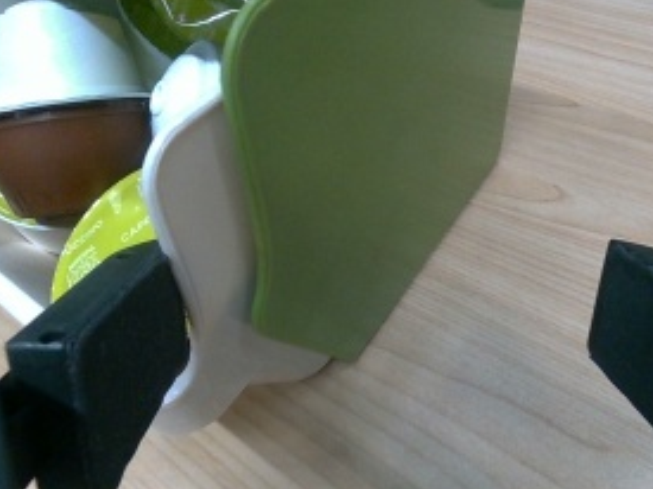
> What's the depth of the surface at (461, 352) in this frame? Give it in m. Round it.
0.18 m.
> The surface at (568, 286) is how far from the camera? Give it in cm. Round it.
19 cm.
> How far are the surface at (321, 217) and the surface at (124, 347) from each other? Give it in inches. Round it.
2 in.
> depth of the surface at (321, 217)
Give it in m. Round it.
0.12 m.
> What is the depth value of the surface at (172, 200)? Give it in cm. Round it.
8 cm.
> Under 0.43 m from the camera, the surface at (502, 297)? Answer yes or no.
Yes.
